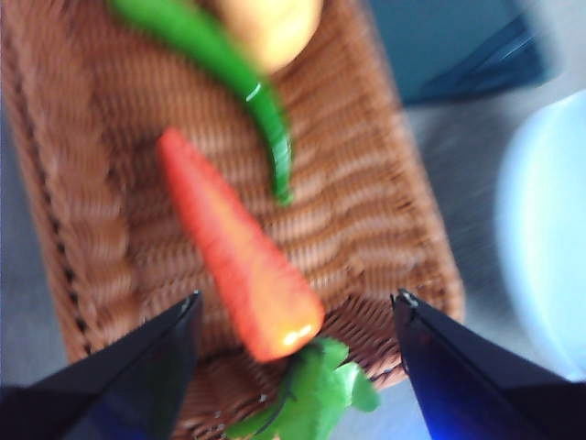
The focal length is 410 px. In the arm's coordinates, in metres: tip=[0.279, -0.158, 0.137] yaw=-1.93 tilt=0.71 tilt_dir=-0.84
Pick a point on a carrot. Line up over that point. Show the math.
Carrot: pixel (233, 252)
Where the gripper would land: (247, 312)
Gap right in the picture ≈ -0.006 m
Gap up in the picture ≈ 0.029 m
Picture right, in the arm's axes = (cos(yaw), sin(yaw)) = (cos(-1.93), sin(-1.93)) = (-0.352, -0.936)
Picture up, in the arm's axes = (-sin(yaw), cos(yaw)) = (0.936, -0.352)
Move = gap right · picture right + gap up · picture up = -0.006 · (-0.352, -0.936) + 0.029 · (0.936, -0.352) = (0.029, -0.005) m
Goal = tip + move = (0.279, -0.158) + (0.029, -0.005) = (0.308, -0.163) m
Distance to move = √(0.029² + (-0.005)²) = 0.029 m
Lined up before moving (within 0.02 m)? 0.029 ≥ 0.02, so no
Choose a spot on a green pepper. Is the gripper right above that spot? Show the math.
Green pepper: pixel (229, 78)
Where the gripper would land: (247, 312)
Gap right in the picture ≈ -0.007 m
Gap up in the picture ≈ 0.136 m
Picture right, in the arm's axes = (cos(yaw), sin(yaw)) = (cos(-1.93), sin(-1.93)) = (-0.352, -0.936)
Picture up, in the arm's axes = (-sin(yaw), cos(yaw)) = (0.936, -0.352)
Move = gap right · picture right + gap up · picture up = -0.007 · (-0.352, -0.936) + 0.136 · (0.936, -0.352) = (0.130, -0.041) m
Goal = tip + move = (0.279, -0.158) + (0.130, -0.041) = (0.409, -0.199) m
Distance to move = √(0.130² + (-0.041)²) = 0.136 m
Lined up (within 0.02 m)? 0.136 ≥ 0.02, so no
